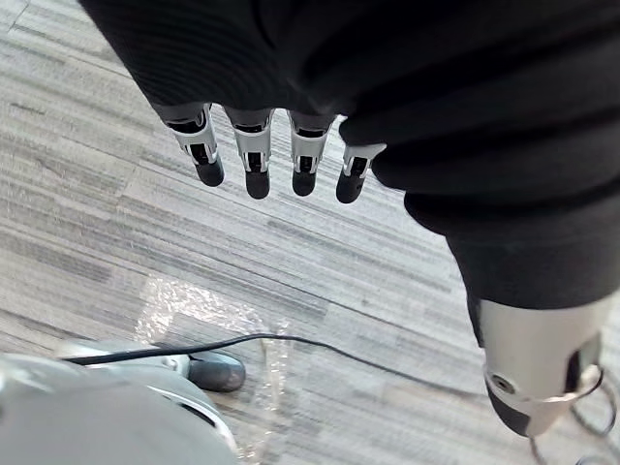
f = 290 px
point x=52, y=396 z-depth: 13.1 centimetres
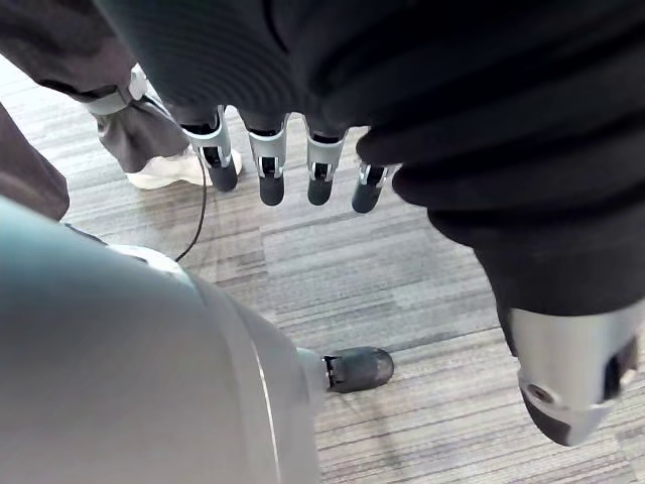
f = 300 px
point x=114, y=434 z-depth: 10.1 centimetres
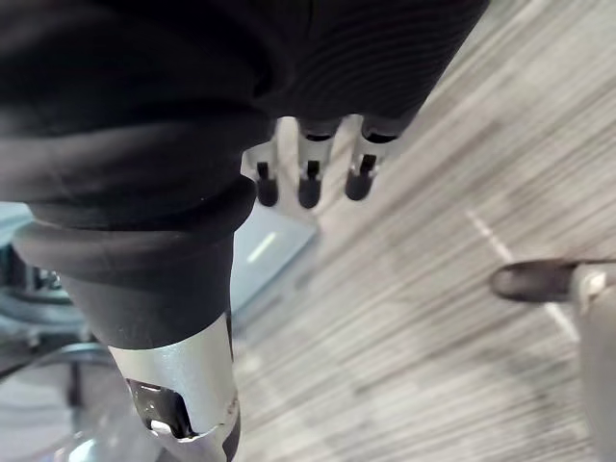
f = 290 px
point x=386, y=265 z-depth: 65.6 centimetres
